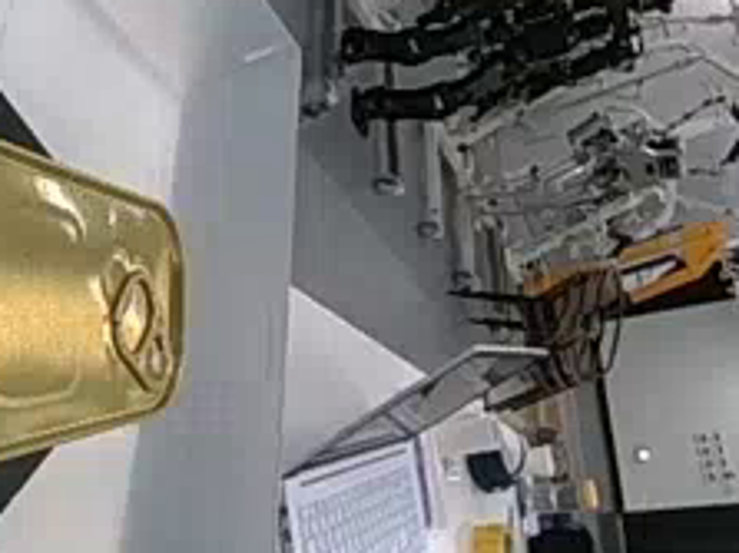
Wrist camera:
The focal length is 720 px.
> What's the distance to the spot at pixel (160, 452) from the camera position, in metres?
0.341 meters
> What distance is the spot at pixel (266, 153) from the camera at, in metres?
0.402 meters
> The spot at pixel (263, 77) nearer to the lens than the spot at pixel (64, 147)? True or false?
False
